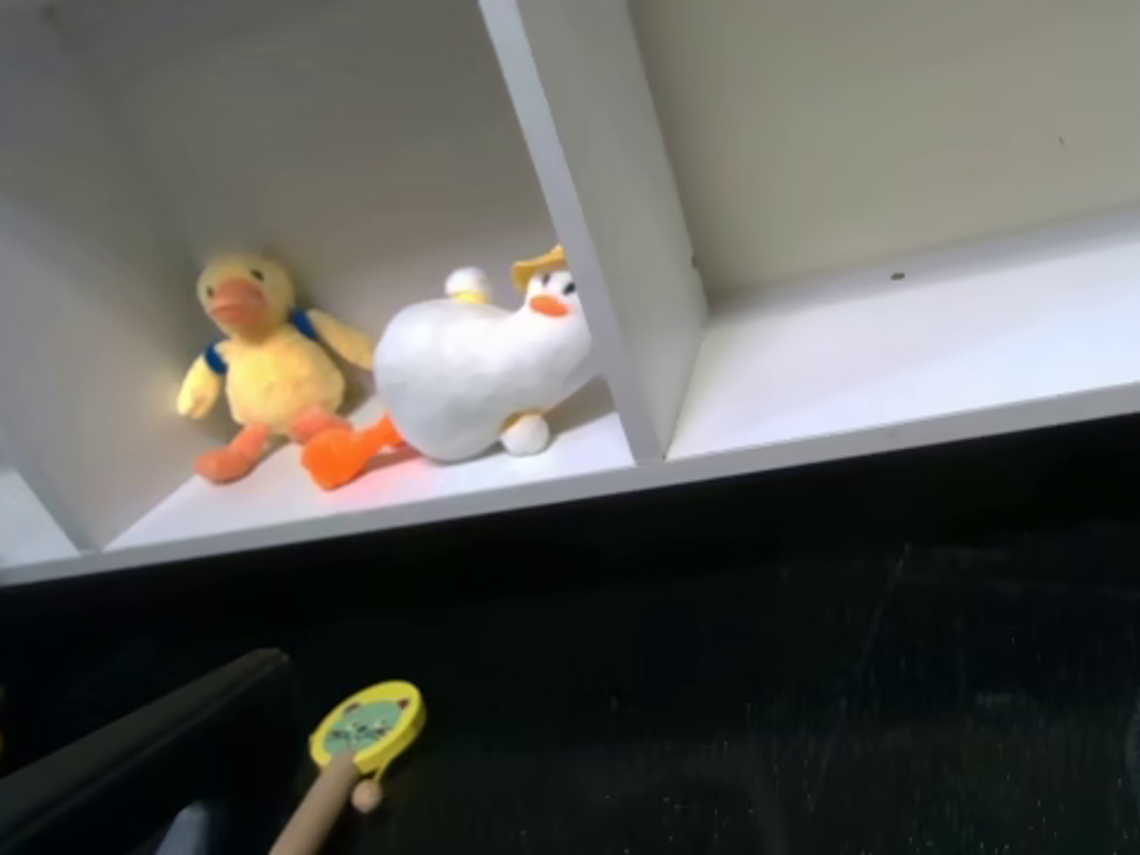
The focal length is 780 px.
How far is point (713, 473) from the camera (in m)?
0.32
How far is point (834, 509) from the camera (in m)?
0.41
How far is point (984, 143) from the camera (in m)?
0.42
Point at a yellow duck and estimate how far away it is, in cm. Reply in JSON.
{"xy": [274, 359], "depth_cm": 45.0}
